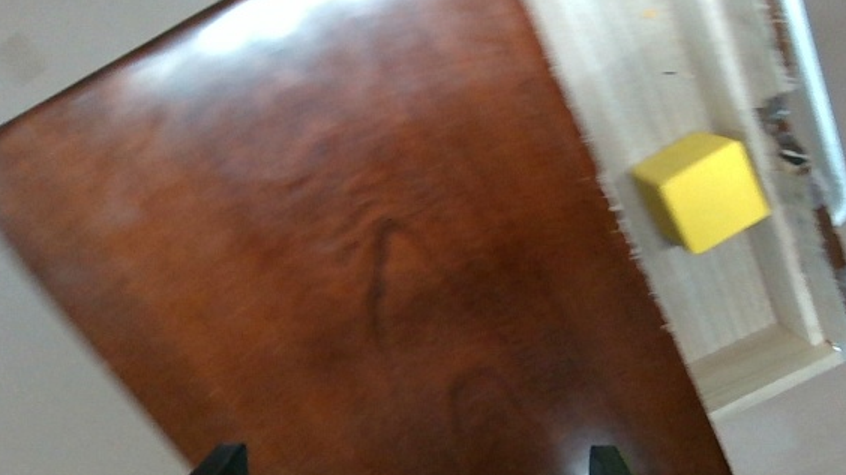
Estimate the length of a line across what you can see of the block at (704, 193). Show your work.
Real span ≈ 6.3 cm
Opposite edges: (677, 143), (729, 238)
Span in the image = √((729 - 677)² + (238 - 143)²) = 108 px
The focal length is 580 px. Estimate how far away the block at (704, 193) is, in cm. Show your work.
Distance from the camera = focal length · real span / span in the image = 580 · 6.3 / 108 = 33.8 cm
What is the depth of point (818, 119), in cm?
33.1
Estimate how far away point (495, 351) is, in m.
0.29
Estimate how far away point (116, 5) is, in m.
0.42
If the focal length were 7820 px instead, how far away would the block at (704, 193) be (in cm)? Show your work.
Distance from the camera = focal length · real span / span in the image = 7820 · 6.3 / 108 = 456.2 cm
